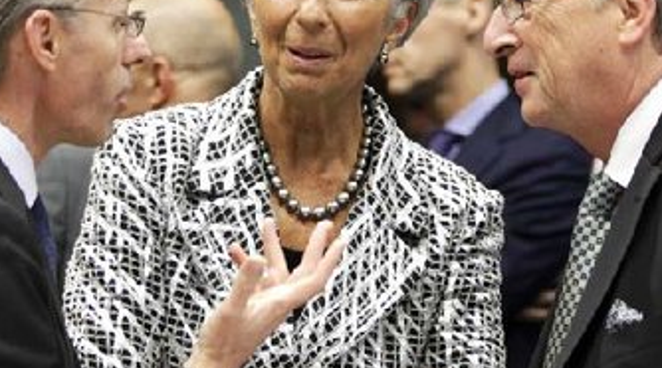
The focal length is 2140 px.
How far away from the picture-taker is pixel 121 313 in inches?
118

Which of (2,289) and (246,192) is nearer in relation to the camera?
(2,289)

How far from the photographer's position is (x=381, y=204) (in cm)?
313

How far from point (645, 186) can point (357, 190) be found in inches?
22.0

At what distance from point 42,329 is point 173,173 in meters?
0.74

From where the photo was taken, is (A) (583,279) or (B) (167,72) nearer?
(A) (583,279)

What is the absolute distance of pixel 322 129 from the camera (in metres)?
3.18

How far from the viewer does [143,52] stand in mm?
2999

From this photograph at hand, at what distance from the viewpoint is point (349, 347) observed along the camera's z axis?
305 cm

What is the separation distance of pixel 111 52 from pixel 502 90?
229 centimetres

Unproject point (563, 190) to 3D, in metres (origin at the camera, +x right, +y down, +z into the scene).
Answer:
(0.48, 0.01, 4.45)

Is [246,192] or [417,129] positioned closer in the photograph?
[246,192]

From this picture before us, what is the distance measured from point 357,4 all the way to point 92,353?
2.12 feet

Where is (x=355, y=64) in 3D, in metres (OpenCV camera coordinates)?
(0.04, -0.18, 3.16)

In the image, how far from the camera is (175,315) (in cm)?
302

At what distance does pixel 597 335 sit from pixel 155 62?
82.8 inches

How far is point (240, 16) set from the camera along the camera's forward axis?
7758 mm

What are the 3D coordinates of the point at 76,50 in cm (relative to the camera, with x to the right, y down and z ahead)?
(-32, -17, 265)

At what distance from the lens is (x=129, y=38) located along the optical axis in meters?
2.84

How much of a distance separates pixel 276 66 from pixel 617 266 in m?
0.68

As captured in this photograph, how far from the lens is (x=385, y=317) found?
121 inches

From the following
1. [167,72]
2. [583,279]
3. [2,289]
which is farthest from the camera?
[167,72]

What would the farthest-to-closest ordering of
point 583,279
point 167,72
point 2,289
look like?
1. point 167,72
2. point 583,279
3. point 2,289
